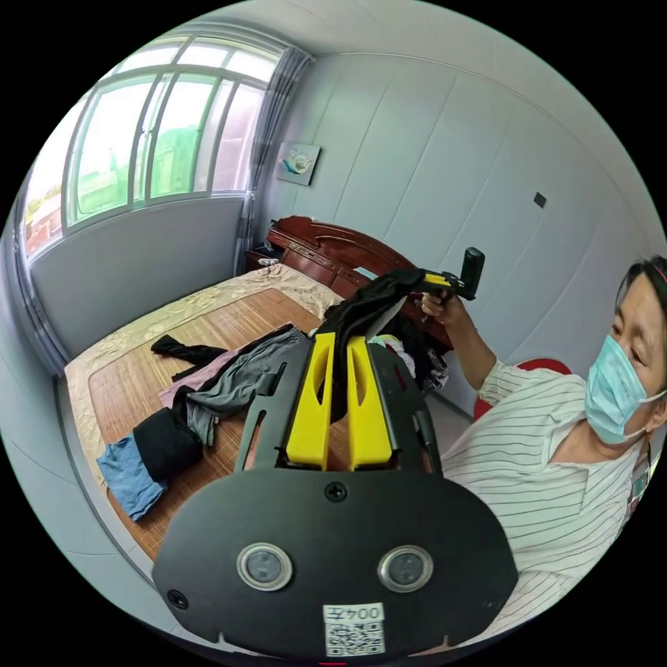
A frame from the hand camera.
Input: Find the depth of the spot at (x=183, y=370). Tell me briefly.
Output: The depth of the spot at (x=183, y=370) is 0.658m.
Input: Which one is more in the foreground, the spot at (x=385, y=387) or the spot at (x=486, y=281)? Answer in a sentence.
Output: In the depth comparison of the spot at (x=385, y=387) and the spot at (x=486, y=281), the closer one is the spot at (x=385, y=387).
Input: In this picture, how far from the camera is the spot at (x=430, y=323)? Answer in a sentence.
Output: The range from the camera to the spot at (x=430, y=323) is 1.235m.
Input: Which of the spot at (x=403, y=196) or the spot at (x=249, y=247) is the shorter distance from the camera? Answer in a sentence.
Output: Of the spot at (x=403, y=196) and the spot at (x=249, y=247), nearest the camera position is the spot at (x=403, y=196).
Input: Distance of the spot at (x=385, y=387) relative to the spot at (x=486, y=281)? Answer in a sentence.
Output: Between the spot at (x=486, y=281) and the spot at (x=385, y=387), the distance is 1.386m.
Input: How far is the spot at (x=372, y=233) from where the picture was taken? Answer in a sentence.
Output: From the viewpoint of this photo, the spot at (x=372, y=233) is 1.308m away.
